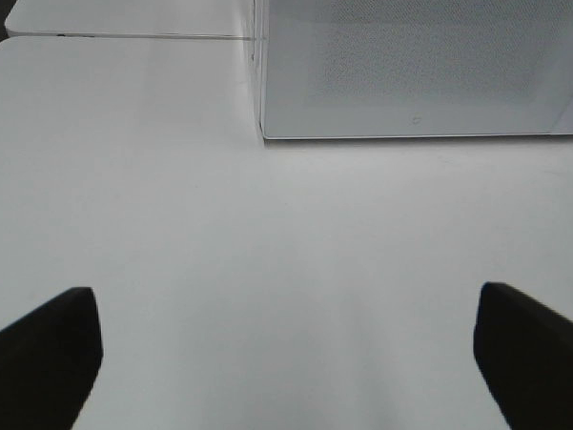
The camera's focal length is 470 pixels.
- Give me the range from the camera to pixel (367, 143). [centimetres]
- Around 54.1 cm.
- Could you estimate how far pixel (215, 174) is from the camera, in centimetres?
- Around 49.8 cm.
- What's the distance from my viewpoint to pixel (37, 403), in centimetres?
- Around 9.5 cm.
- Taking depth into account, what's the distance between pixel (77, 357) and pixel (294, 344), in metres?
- Around 0.286 m.
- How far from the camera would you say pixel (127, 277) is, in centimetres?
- Around 41.2 cm.
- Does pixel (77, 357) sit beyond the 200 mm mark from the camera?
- No.
